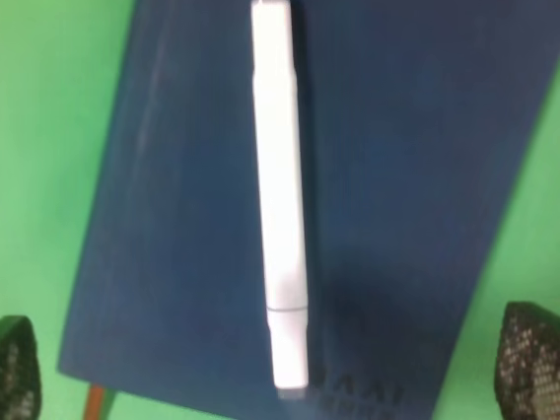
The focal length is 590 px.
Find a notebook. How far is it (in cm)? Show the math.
Position in the image: (427, 47)
Edge pixels: (112, 121), (505, 207)
Apparent size = sqrt((505 - 112)^2 + (207 - 121)^2) = 402 px
Real size: about 16.3 cm
Depth = focal length * real size / apparent size = 590 * 16.3 / 402 = 23.9 cm
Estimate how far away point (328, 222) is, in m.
0.244
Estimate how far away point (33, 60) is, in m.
0.252
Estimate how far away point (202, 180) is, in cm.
24.3
